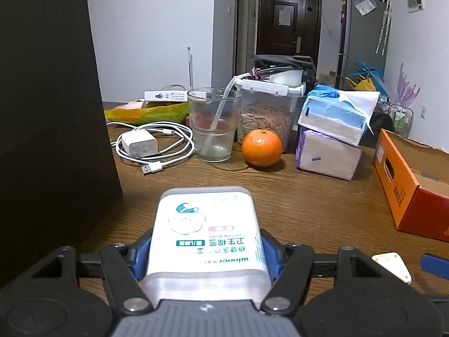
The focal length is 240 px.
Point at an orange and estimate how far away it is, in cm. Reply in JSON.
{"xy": [261, 147], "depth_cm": 35.5}
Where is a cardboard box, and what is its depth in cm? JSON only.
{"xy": [415, 183], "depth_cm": 21.6}
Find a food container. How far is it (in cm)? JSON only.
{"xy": [269, 109], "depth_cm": 39.1}
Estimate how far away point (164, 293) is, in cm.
9.2
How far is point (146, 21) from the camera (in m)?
2.37
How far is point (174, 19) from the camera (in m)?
2.28
